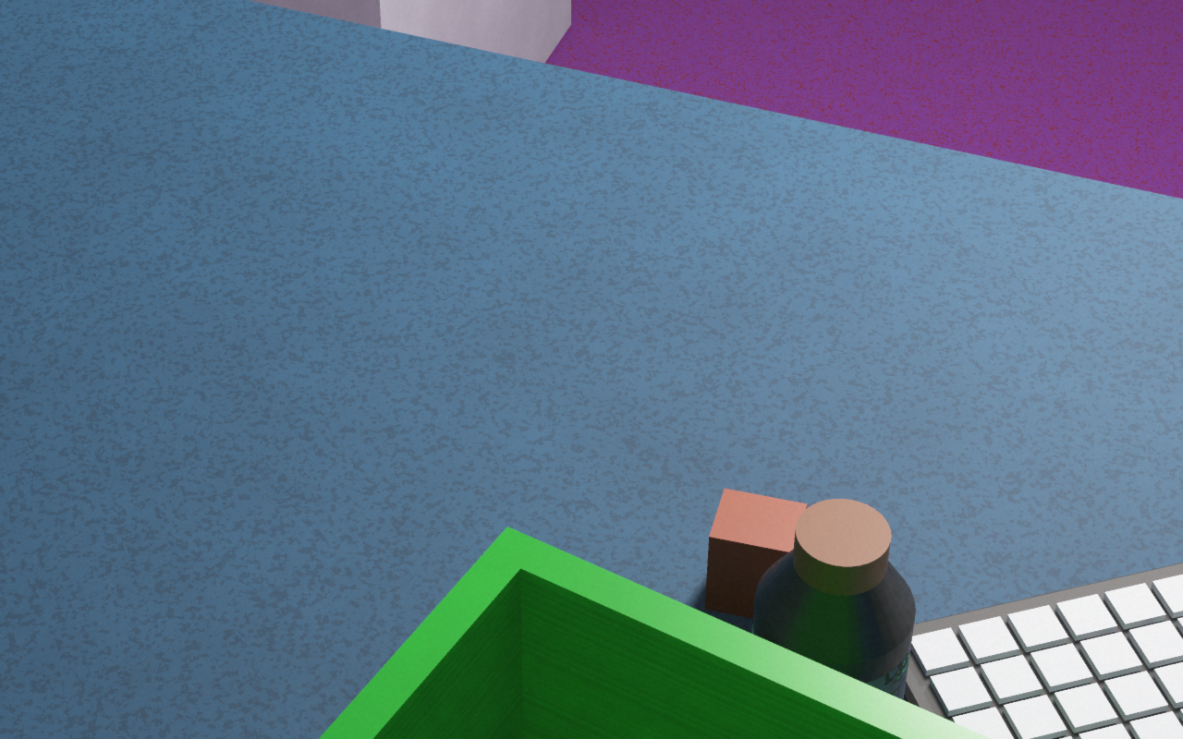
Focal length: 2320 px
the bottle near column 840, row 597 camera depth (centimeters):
72.5
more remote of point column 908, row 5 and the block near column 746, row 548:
point column 908, row 5
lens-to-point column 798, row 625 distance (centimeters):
73.0
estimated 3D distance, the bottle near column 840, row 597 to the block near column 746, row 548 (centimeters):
9.9
